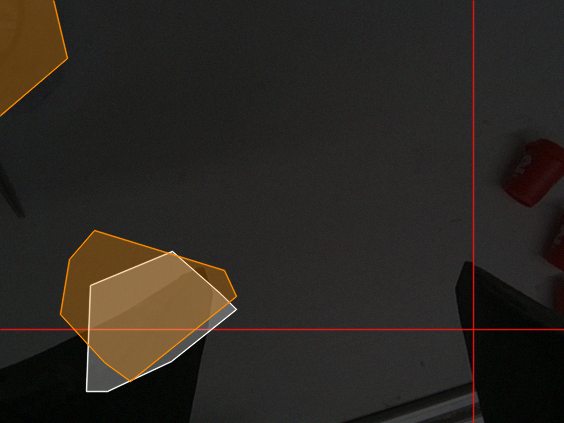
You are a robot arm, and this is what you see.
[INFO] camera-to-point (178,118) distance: 0.33 m
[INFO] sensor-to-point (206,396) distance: 0.33 m
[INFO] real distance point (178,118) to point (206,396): 0.19 m
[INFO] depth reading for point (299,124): 0.34 m
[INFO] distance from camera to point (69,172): 0.33 m
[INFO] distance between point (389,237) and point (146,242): 0.17 m
